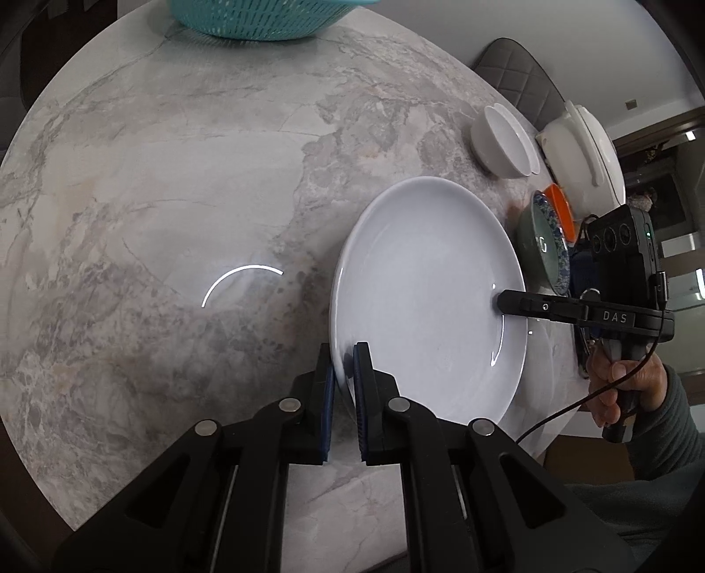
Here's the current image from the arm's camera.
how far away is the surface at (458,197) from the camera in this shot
16.0cm
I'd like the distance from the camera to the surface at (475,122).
28.1cm
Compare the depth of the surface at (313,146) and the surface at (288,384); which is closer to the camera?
the surface at (288,384)
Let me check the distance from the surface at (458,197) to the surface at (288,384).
16.2cm
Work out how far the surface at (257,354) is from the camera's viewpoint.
15.7cm
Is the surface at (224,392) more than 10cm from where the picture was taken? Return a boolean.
true
